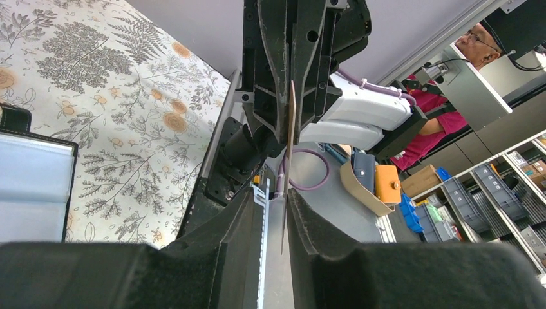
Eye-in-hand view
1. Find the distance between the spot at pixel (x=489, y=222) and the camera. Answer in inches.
129.1 in.
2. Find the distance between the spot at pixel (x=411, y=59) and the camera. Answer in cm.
67.0 cm.
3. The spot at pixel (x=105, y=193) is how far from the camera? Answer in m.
0.301 m.
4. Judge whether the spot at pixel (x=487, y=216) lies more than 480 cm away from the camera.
No.
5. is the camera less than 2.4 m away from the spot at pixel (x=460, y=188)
No.
